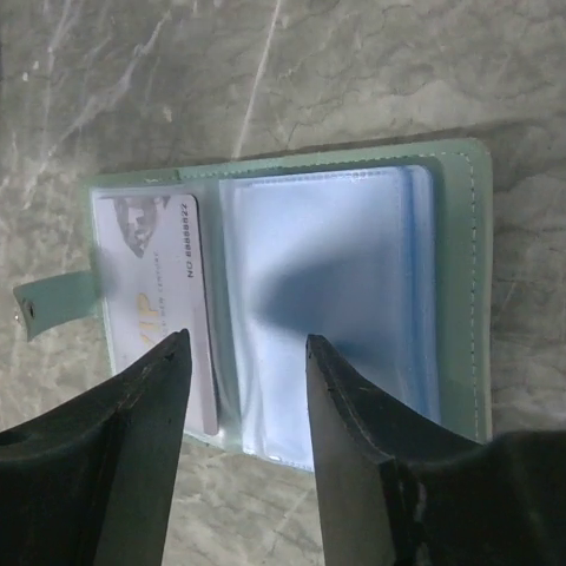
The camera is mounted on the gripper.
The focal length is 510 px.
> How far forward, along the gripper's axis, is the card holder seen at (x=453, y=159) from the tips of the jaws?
Approx. 1.4 centimeters.
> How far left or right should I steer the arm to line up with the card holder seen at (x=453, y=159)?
4.8 centimeters to the right.
